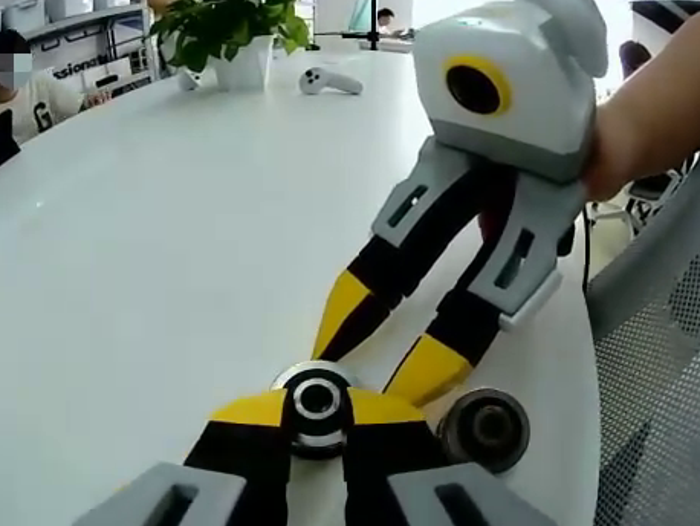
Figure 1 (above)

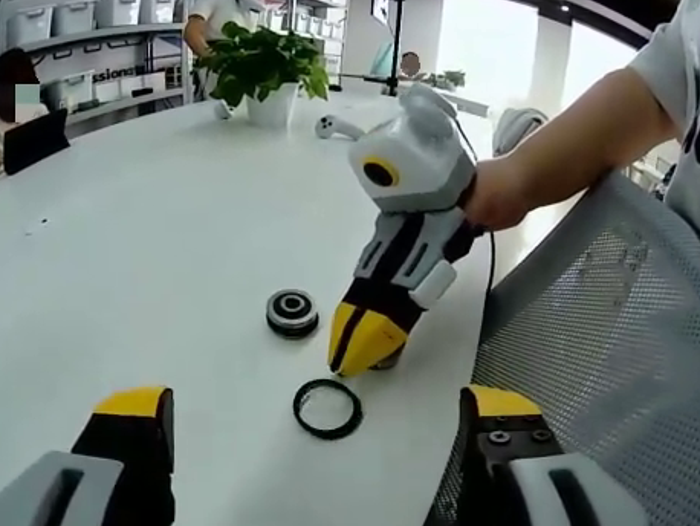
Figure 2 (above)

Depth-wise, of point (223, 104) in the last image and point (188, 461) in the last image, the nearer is point (188, 461) in the last image.
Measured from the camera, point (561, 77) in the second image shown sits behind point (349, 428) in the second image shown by 348.3 centimeters.
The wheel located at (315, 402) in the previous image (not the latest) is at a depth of 12.5 centimeters.
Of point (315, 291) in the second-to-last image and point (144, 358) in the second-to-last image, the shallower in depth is point (144, 358) in the second-to-last image.
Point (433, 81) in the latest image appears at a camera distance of 371.3 centimeters.
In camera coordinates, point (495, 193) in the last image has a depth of 22.5 centimeters.
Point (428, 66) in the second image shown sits 445.2 centimeters from the camera.
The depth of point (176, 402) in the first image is 13.3 centimeters.
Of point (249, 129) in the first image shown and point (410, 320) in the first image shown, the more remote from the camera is point (249, 129) in the first image shown.
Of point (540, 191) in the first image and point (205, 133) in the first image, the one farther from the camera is point (205, 133) in the first image.
